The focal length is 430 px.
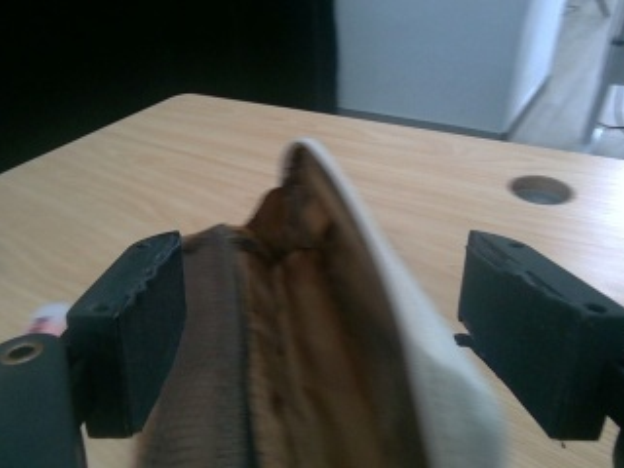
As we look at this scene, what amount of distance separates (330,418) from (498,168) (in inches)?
11.92

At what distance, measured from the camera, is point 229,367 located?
0.184m

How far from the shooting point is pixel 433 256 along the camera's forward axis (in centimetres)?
31.6

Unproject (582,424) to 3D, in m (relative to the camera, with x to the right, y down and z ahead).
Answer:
(0.044, 0.031, 0.072)

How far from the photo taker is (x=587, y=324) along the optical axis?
0.066 m

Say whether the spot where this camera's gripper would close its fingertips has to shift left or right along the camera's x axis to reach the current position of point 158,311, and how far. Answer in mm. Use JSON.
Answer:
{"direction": "left", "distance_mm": 31}

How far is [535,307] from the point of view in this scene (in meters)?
0.075

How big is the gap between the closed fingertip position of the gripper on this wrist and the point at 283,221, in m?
0.181

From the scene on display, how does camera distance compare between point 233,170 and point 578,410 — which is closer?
point 578,410

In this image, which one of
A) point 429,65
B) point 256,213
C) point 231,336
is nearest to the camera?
point 231,336

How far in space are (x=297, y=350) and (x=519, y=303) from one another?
7.15 inches

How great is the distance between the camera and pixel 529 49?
166.5 cm

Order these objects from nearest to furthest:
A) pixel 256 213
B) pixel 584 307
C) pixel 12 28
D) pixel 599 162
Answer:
pixel 584 307 → pixel 256 213 → pixel 599 162 → pixel 12 28

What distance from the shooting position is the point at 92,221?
0.394 m

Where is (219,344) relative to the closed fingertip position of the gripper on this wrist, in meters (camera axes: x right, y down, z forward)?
(-0.045, 0.045, 0.082)

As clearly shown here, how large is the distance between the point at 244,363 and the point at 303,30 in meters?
1.226

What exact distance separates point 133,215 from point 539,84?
2.140m

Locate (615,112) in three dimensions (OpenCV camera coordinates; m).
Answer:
(1.212, -0.489, 1.765)

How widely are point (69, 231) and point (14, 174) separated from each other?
18.9 centimetres

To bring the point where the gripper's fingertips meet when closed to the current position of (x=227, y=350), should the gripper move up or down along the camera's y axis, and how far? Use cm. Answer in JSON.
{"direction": "down", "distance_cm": 4.7}

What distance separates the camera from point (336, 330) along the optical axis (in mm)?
249

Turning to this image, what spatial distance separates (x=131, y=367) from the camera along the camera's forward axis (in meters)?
0.068

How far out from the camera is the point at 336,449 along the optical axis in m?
0.197

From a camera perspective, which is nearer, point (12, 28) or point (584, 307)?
point (584, 307)

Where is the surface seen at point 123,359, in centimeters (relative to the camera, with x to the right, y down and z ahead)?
(-3.0, 2.0, 6.6)

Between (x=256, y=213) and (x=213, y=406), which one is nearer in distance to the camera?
(x=213, y=406)

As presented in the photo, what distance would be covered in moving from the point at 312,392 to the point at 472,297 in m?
0.149
